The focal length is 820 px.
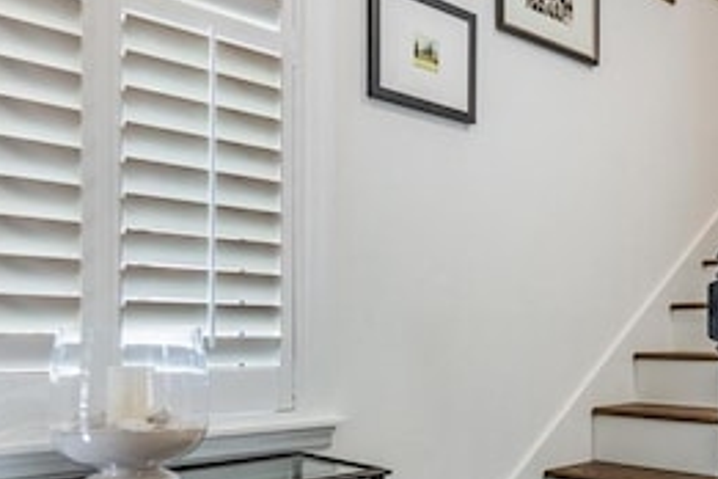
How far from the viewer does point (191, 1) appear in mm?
1975

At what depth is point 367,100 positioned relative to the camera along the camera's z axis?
2.20 m

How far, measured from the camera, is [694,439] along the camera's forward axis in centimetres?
227

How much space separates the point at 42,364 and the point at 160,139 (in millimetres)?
518

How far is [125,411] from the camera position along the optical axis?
1.61 metres

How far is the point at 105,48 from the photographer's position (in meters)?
1.86

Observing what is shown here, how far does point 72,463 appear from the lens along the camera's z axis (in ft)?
5.61

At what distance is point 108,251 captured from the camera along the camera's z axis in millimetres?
1810

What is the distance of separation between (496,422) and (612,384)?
0.55 metres

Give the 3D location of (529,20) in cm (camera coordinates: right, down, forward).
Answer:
(53, -66, 255)

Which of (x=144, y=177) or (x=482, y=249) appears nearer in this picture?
(x=144, y=177)

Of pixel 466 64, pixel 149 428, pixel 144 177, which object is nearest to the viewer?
pixel 149 428

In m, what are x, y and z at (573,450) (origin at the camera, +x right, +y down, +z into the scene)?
(0.68, 0.67, 2.52)

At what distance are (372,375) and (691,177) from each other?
167 cm

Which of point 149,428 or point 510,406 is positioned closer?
point 149,428

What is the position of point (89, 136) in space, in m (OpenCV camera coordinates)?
(-0.50, -0.19, 1.82)

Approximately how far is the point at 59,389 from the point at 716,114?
104 inches

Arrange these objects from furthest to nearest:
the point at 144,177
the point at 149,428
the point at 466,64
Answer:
the point at 466,64 > the point at 144,177 > the point at 149,428

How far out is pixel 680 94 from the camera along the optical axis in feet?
10.1

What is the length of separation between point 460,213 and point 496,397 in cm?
55

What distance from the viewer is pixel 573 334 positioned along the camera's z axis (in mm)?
2588

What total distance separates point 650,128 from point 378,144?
1.25 meters
